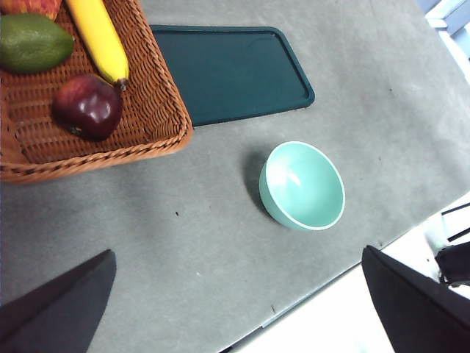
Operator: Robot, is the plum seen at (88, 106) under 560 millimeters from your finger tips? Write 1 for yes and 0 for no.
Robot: 1
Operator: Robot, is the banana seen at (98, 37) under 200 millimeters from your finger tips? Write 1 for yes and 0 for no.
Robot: 0
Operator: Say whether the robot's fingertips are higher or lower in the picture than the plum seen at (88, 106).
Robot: lower
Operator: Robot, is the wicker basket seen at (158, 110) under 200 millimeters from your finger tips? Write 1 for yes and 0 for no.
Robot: 0
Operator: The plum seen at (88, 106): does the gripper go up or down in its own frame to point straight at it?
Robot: up
